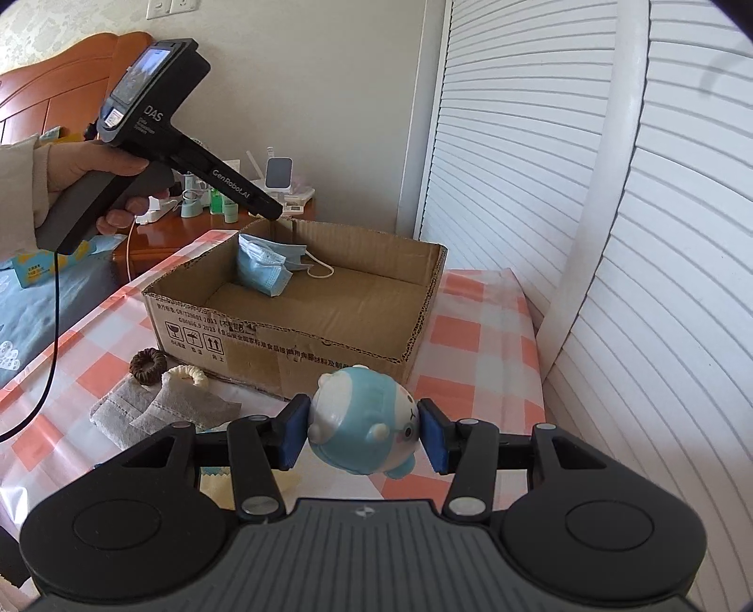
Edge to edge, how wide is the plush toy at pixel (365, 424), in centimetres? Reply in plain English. The plush toy at pixel (365, 424) is approximately 4.0 cm in width.
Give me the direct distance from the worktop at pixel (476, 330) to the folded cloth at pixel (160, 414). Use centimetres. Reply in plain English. A straight line from the worktop at pixel (476, 330) to the folded cloth at pixel (160, 414) would be 34.8 cm long.
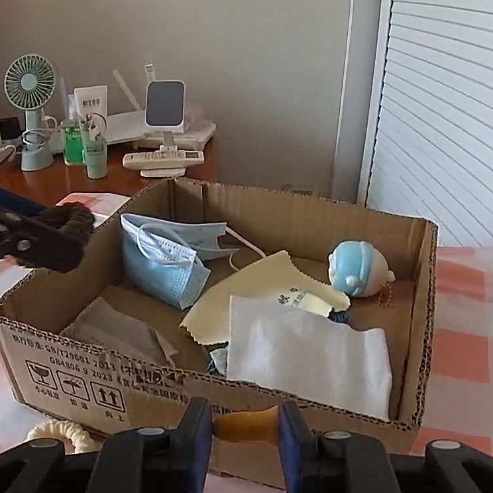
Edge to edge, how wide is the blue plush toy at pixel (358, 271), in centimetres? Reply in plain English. The blue plush toy at pixel (358, 271) is approximately 5.2 cm in width.
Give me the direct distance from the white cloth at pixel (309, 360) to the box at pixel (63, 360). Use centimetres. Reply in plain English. A straight line from the white cloth at pixel (309, 360) to the box at pixel (63, 360) would be 15.0 cm long.
